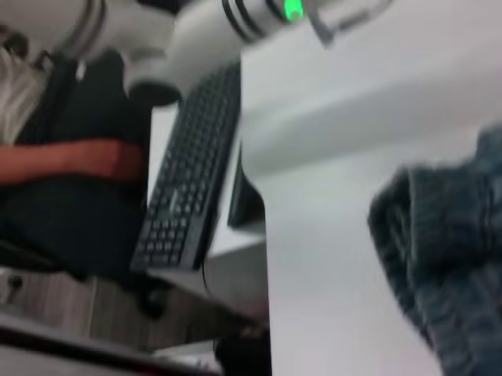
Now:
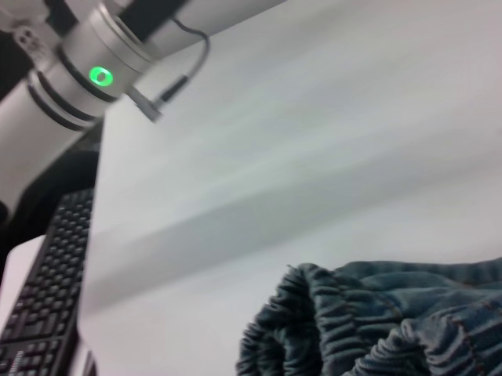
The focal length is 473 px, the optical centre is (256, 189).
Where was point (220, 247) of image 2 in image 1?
[363, 106]
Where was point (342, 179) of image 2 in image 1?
[490, 38]
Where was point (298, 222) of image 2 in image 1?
[442, 82]
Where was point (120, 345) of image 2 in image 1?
[280, 185]
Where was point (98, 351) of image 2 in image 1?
[262, 189]
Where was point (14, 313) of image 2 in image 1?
[166, 163]
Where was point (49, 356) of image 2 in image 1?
[200, 195]
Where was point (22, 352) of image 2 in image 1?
[177, 191]
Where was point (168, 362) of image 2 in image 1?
[322, 199]
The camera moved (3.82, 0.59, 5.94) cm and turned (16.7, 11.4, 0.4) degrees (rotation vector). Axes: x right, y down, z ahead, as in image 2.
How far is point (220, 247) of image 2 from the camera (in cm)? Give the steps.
Same point in image 1: (363, 106)
Lens distortion: small
Without the rotation = (363, 106) rotated by (-16.7, -11.4, -0.4) degrees = (266, 245)
Disparity in x = 266 − 220 = 46 px
Pixels from centre = 266 − 256 = 10 px
Depth = (focal length × move right − pixels from centre × move ahead) / disparity = (473 × 3.82 − 10 × 5.94) / 46 = (1806.86 − 59.4) / 46 = 1747.46 / 46 = 38.0 cm
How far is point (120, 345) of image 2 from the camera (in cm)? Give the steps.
Same point in image 1: (280, 185)
Lens distortion: small
Without the rotation = (280, 185) rotated by (-16.7, -11.4, -0.4) degrees = (184, 328)
Disparity in x = 184 − 120 = 64 px
Pixels from centre = 184 − 256 = -72 px
Depth = (focal length × move right − pixels from centre × move ahead) / disparity = (473 × 3.82 − (-72) × 5.94) / 64 = (1806.86 − (-427.68)) / 64 = 2234.54 / 64 = 34.9 cm
